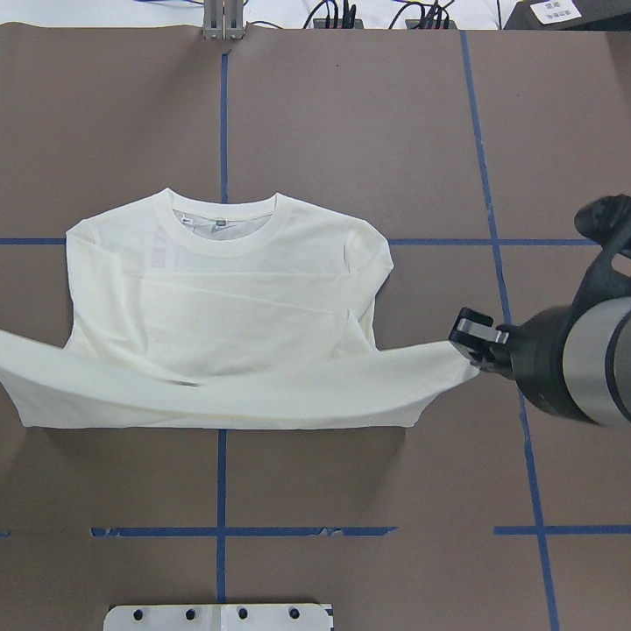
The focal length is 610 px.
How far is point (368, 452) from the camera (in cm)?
79.1
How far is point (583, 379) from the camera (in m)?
0.327
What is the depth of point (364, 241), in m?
0.896
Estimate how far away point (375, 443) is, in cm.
79.5
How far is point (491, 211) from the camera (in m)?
0.924
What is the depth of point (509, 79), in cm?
100.9
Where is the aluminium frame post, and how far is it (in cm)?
(223, 20), 99.1 cm
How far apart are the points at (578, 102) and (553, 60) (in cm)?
9.1
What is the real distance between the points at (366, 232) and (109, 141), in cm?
42.2
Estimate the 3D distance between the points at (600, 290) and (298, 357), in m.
0.499
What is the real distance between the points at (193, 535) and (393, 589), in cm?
24.8
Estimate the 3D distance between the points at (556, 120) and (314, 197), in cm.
41.8
